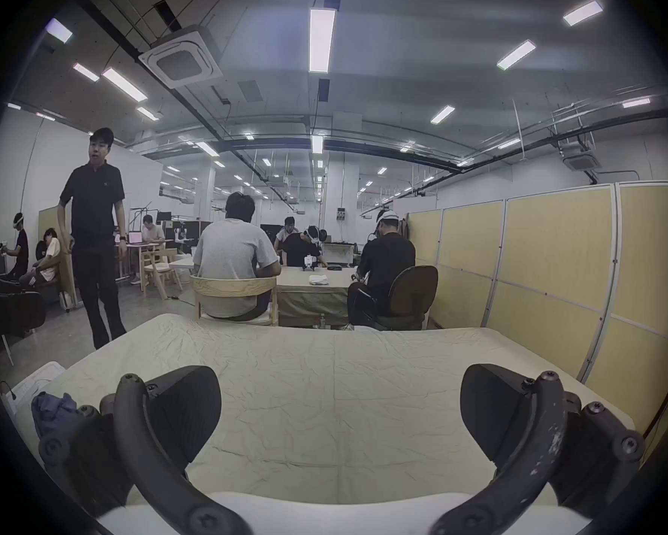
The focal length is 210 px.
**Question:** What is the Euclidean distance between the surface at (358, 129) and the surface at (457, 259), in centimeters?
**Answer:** 603.5

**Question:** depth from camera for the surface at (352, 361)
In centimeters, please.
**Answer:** 78.1

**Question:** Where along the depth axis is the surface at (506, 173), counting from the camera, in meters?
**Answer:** 5.470

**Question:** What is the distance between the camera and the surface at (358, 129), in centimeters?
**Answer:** 600.5

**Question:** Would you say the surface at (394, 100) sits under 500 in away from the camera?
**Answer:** yes

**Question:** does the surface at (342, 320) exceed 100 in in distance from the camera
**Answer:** no

